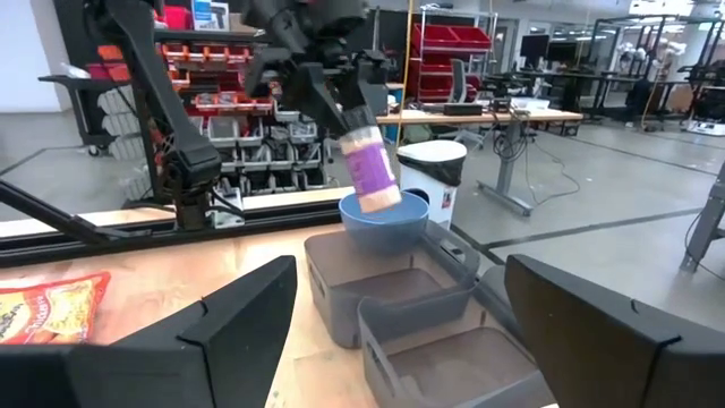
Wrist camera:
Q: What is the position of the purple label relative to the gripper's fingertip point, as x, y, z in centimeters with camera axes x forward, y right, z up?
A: 27.5, -0.6, 6.4
